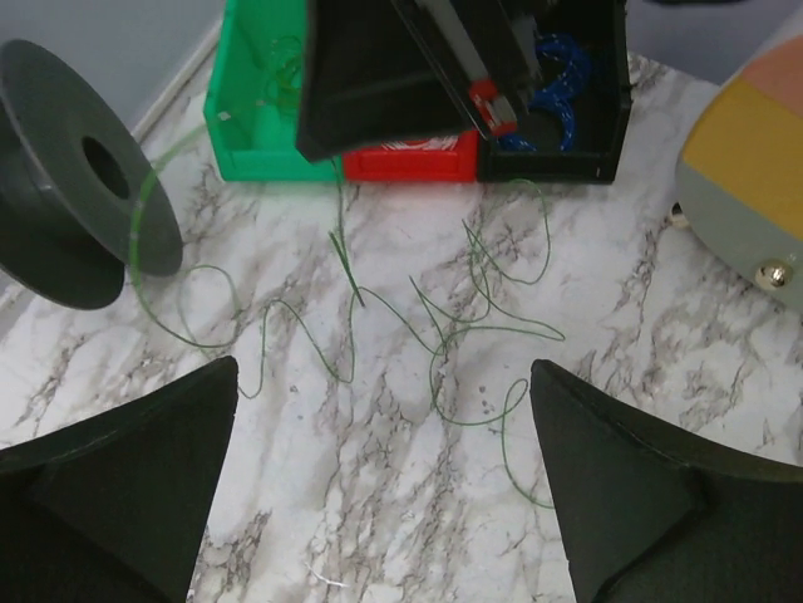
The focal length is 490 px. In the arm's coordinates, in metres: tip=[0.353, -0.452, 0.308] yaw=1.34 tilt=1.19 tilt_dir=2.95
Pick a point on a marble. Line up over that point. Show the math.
Marble: pixel (355, 496)
Going straight down, the gripper lands at: (430, 433)
Error right in the image ≈ -0.064 m
Error up in the image ≈ -0.052 m
Image right, in the arm's axes = (cos(yaw), sin(yaw)) = (cos(1.34), sin(1.34)) = (0.229, 0.973)
Image up, in the arm's axes = (-sin(yaw), cos(yaw)) = (-0.973, 0.229)
Move = error right × image right + error up × image up = -0.064 × (0.229, 0.973) + (-0.052) × (-0.973, 0.229) = (0.036, -0.074) m
New position = tip + move = (0.353, -0.452) + (0.036, -0.074) = (0.389, -0.526) m
Length of the move = √(0.036² + (-0.074)²) = 0.082 m
Lined up already (within 0.02 m)? 0.082 ≥ 0.02, so no
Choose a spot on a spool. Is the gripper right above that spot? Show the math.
Spool: pixel (73, 168)
Going straight down, the gripper lands at: (430, 433)
Error right in the image ≈ -0.244 m
Error up in the image ≈ 0.172 m
Image right, in the arm's axes = (cos(yaw), sin(yaw)) = (cos(1.34), sin(1.34)) = (0.229, 0.973)
Image up, in the arm's axes = (-sin(yaw), cos(yaw)) = (-0.973, 0.229)
Move = error right × image right + error up × image up = -0.244 × (0.229, 0.973) + 0.172 × (-0.973, 0.229) = (-0.223, -0.198) m
New position = tip + move = (0.353, -0.452) + (-0.223, -0.198) = (0.130, -0.650) m
Length of the move = √((-0.223)² + (-0.198)²) = 0.298 m
Lined up (within 0.02 m)? 0.298 ≥ 0.02, so no
